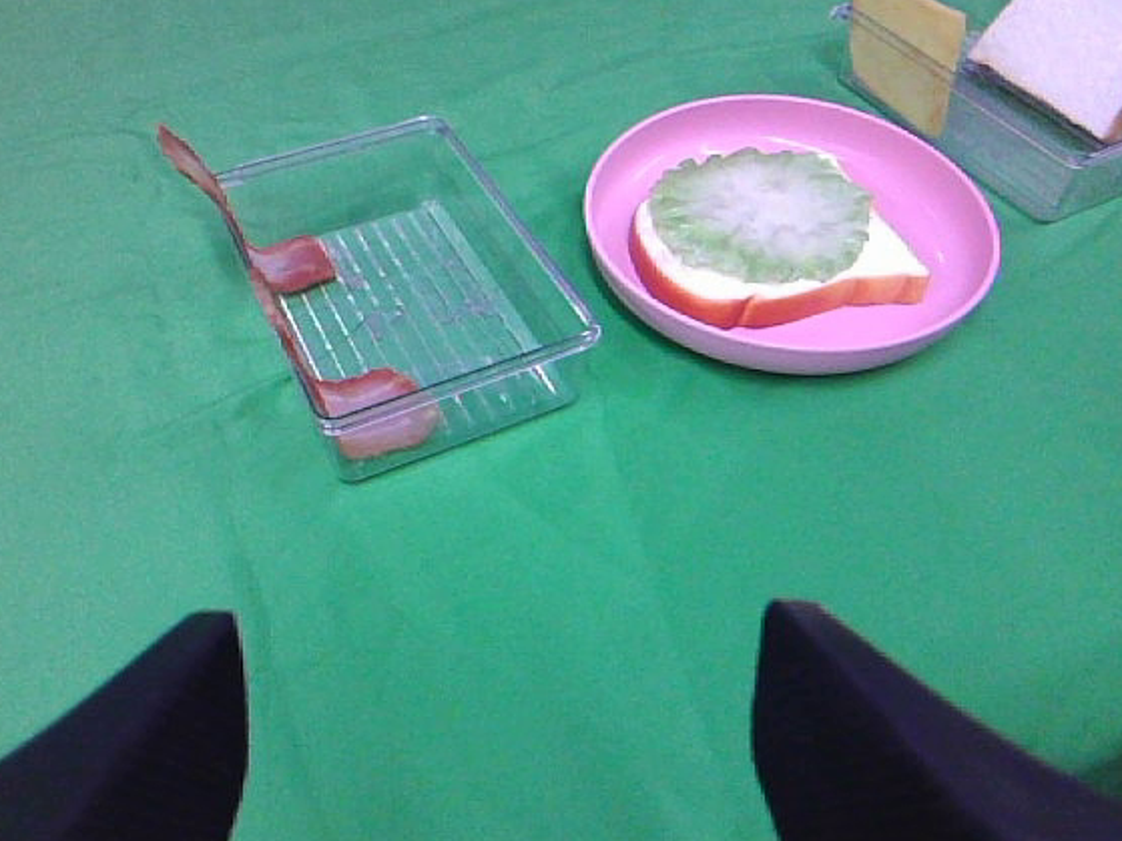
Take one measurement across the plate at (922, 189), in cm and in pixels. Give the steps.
Physical span ≈ 20.8 cm
Edge pixels: (589, 234), (998, 234)
Span in the image = 998 − 589 = 409 px
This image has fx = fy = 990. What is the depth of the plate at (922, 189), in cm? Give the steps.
Distance from the camera = focal length × physical span ÷ span in the image = 990 × 20.8 ÷ 409 = 50.3 cm
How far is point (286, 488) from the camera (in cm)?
44.1
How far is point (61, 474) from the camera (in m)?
0.447
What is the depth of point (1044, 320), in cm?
50.9
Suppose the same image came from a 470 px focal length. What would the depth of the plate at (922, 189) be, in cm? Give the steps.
Distance from the camera = focal length × physical span ÷ span in the image = 470 × 20.8 ÷ 409 = 23.9 cm
